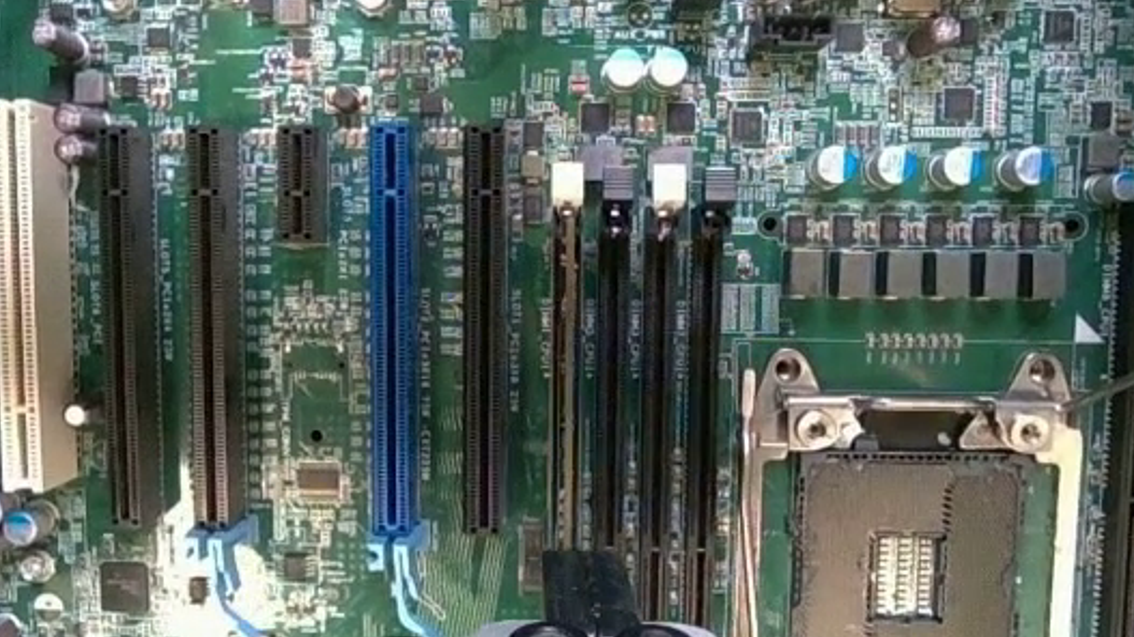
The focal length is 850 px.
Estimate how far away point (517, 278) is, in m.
0.190
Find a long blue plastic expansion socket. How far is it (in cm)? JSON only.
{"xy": [394, 330], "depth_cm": 18.6}
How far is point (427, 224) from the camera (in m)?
0.190
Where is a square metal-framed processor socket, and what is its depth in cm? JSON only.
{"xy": [906, 564], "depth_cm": 19.0}
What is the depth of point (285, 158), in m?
0.182
